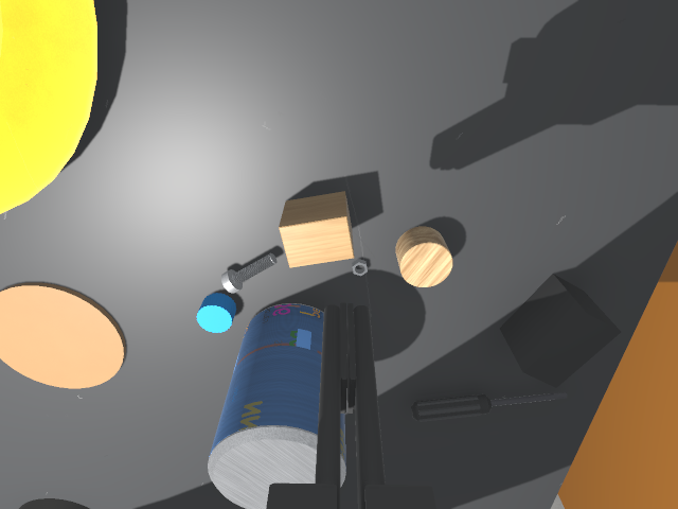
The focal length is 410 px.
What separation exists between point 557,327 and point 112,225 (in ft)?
0.96

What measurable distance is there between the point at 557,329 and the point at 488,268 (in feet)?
0.18

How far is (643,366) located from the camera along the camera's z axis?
2.182 ft

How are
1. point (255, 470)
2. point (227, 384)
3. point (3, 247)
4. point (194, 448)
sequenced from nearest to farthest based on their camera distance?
point (255, 470) < point (3, 247) < point (227, 384) < point (194, 448)

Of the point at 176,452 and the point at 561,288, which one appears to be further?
the point at 176,452

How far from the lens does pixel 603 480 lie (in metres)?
0.76

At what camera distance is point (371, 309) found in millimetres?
301

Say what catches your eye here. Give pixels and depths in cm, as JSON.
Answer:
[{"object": "block", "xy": [317, 229], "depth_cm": 22.6}, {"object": "coaster", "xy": [58, 336], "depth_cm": 30.6}, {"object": "cap", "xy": [216, 313], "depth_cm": 28.3}, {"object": "bolt", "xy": [236, 278], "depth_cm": 27.4}, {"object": "cylinder", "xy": [423, 257], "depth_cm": 25.3}, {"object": "nut", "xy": [359, 270], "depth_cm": 28.3}]

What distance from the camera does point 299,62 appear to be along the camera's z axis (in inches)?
8.64

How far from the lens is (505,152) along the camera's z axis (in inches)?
9.63

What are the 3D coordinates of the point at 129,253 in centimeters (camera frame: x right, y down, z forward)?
(-14.0, 0.0, 27.6)

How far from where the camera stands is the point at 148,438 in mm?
370

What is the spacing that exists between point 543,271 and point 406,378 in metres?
0.13

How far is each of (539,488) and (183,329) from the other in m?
0.38

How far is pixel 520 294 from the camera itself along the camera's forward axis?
29.6 centimetres

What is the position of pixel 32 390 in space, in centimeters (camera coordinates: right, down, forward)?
(-25.1, 11.2, 33.9)

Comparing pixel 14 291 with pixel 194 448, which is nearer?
pixel 14 291

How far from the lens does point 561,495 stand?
0.90 meters
